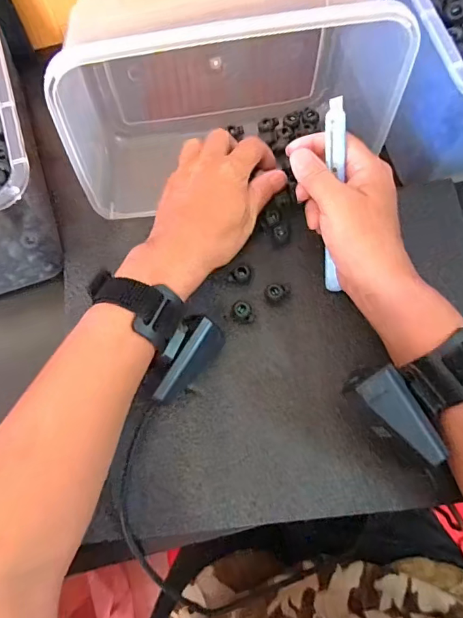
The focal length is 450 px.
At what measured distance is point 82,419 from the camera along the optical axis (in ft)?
0.824

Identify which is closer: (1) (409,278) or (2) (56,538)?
(2) (56,538)

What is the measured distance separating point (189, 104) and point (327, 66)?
0.126 metres

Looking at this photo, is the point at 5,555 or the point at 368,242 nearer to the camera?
the point at 5,555

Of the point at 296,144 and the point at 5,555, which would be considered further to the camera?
the point at 296,144

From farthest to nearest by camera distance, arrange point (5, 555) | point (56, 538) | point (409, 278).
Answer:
point (409, 278) → point (56, 538) → point (5, 555)

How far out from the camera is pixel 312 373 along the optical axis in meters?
0.354

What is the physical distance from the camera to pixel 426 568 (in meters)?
0.430

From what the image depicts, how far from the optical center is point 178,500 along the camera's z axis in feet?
1.063

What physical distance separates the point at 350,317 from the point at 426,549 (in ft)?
0.836

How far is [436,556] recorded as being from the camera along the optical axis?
17.71 inches

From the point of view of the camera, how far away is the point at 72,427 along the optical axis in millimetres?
247

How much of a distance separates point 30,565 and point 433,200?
1.273ft

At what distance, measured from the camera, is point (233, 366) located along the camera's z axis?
0.356 m

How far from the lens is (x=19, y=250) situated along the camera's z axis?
0.330 meters

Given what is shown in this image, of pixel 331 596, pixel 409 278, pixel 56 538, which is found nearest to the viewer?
pixel 56 538

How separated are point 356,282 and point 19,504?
24.3 centimetres

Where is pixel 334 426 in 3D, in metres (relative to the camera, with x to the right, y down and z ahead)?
(0.075, 0.086, 0.342)

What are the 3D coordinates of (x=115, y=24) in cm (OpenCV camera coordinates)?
(-8.1, -19.7, 30.3)

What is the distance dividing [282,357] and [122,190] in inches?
8.77

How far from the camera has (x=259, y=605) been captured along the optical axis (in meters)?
0.399

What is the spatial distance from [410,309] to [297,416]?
11.2 cm

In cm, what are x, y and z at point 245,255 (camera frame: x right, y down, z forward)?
(1.1, -4.5, 37.7)
